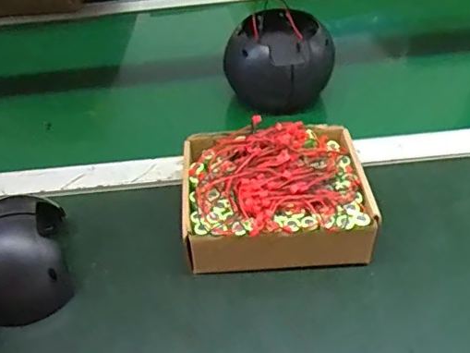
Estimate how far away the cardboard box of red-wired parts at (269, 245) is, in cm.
49.8
